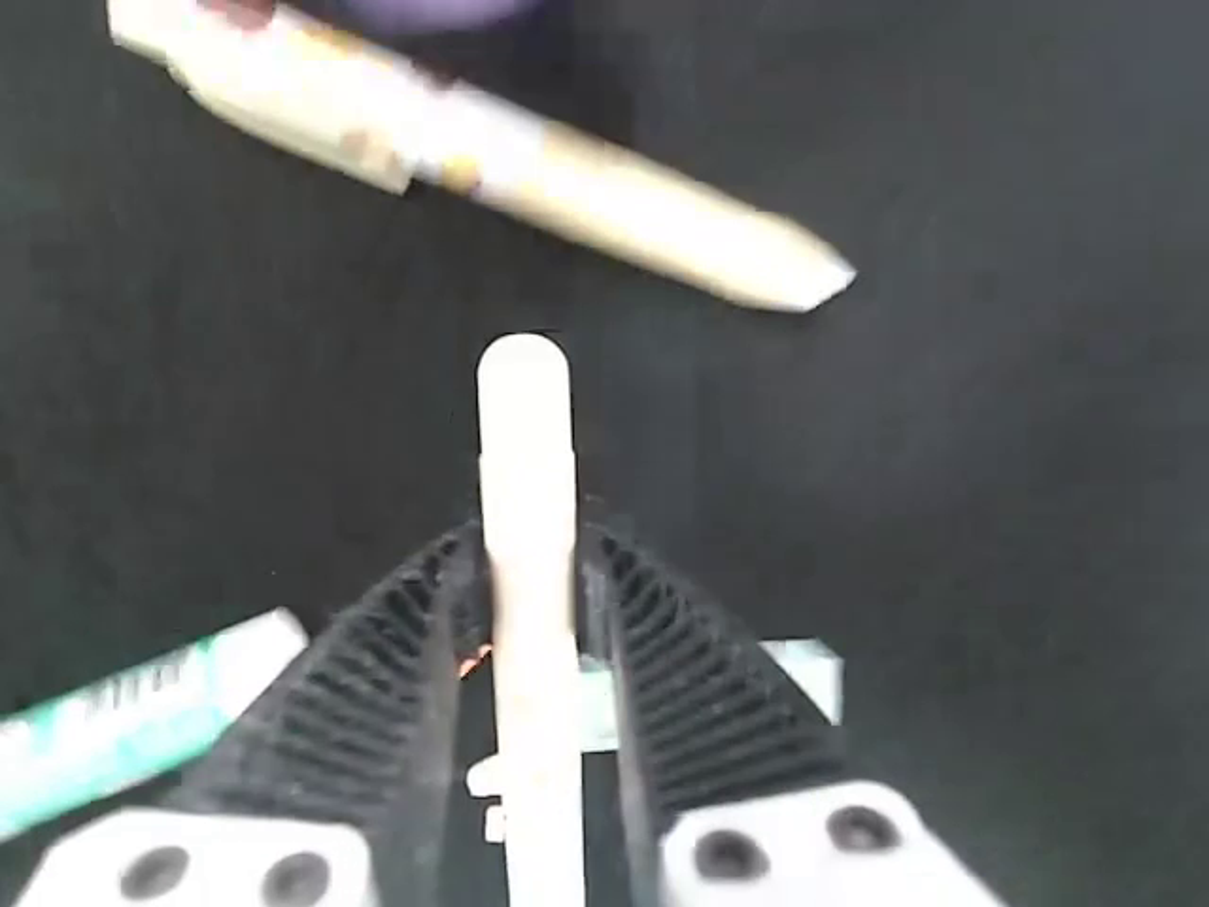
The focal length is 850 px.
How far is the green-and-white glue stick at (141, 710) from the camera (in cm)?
16.5
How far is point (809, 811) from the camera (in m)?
0.079
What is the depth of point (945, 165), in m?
0.172
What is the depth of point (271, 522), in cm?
17.3
